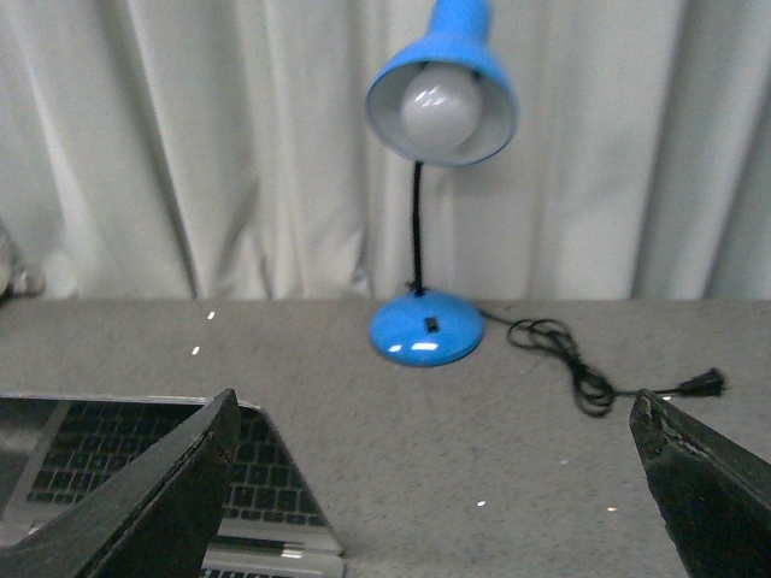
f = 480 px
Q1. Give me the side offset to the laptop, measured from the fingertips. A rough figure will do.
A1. Should be 8 inches left.

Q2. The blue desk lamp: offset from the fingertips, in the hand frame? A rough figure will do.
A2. Roughly 1 inch right, 0 inches up and 14 inches forward.

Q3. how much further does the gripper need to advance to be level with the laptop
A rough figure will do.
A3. 5 inches in the pointing direction.

